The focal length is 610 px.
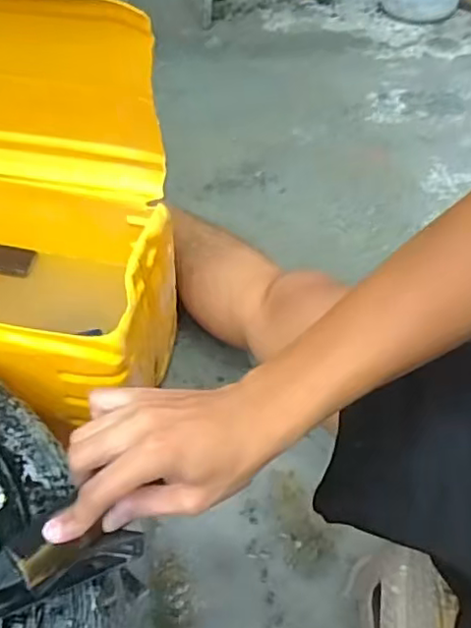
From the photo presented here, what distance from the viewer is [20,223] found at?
29.80 inches

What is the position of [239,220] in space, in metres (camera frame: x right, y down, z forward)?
(0.003, -0.152, 1.020)

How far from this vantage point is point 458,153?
115.6cm

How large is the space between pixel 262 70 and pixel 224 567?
42.51 inches

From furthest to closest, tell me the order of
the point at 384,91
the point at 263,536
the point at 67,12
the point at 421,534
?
the point at 384,91 > the point at 263,536 > the point at 67,12 > the point at 421,534

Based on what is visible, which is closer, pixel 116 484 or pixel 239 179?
pixel 116 484

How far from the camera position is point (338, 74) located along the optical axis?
1336 millimetres

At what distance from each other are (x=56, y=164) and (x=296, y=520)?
48.6 centimetres

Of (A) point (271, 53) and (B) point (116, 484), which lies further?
(A) point (271, 53)

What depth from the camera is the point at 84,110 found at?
64.7 centimetres

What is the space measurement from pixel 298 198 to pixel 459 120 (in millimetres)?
390

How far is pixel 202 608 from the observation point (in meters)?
0.609

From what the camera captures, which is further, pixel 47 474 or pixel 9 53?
pixel 9 53

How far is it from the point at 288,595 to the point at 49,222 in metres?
0.512

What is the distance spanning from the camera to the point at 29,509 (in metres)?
0.426

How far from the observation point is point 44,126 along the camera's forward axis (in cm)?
66.0

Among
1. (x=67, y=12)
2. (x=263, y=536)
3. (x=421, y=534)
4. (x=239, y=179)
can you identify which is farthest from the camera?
(x=239, y=179)

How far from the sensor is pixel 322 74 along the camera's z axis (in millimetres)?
1349

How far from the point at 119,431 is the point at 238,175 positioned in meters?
0.811

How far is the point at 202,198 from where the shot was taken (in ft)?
3.468

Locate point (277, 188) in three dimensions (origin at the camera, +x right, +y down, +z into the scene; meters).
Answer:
(0.068, -0.212, 1.068)

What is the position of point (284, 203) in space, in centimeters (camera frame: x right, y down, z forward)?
(7.9, -18.2, 104.6)

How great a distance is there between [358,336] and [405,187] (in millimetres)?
796
